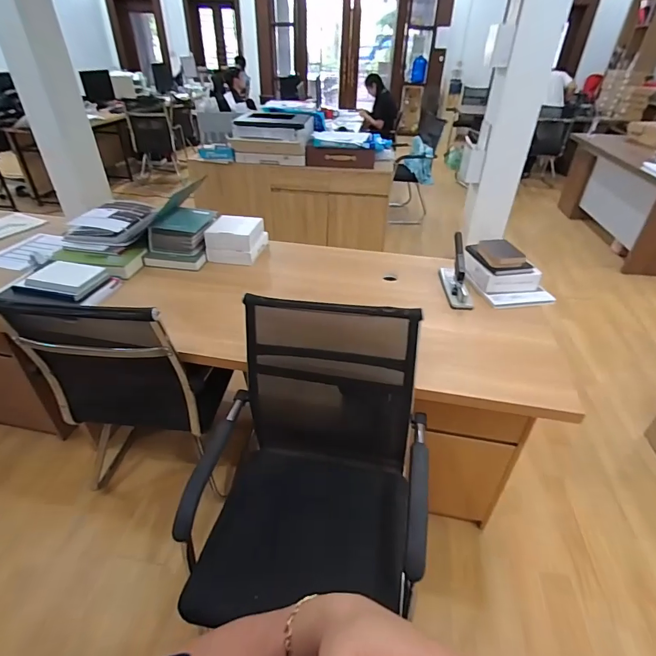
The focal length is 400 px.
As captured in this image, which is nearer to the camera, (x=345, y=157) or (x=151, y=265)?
(x=151, y=265)

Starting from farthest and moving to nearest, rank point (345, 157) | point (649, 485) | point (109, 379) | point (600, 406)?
point (345, 157) → point (600, 406) → point (649, 485) → point (109, 379)

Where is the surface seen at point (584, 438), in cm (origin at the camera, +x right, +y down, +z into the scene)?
(108.8, 47.0, 168.0)

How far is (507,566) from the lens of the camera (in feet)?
4.36

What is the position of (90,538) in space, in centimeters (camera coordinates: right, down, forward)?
(-81.8, 72.6, 136.7)

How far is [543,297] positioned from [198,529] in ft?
4.62

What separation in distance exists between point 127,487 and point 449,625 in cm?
119.1

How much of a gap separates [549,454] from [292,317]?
1323 millimetres

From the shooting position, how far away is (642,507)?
148.2 centimetres

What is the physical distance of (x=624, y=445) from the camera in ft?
5.40

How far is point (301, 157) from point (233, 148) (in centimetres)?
45.7

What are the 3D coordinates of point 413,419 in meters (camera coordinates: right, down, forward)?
(0.224, 0.239, 1.039)

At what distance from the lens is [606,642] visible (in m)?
1.15

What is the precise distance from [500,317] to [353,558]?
0.85 meters

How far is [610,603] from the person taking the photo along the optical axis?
1236mm

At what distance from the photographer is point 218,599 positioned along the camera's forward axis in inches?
37.87

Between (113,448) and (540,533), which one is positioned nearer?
(540,533)

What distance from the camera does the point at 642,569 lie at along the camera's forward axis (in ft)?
4.31

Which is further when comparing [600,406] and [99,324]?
[600,406]

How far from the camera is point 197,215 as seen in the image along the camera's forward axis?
1569 mm

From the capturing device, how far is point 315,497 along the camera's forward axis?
117.1cm

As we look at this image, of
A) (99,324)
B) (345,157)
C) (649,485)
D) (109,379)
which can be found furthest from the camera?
(345,157)

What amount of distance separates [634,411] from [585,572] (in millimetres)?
997
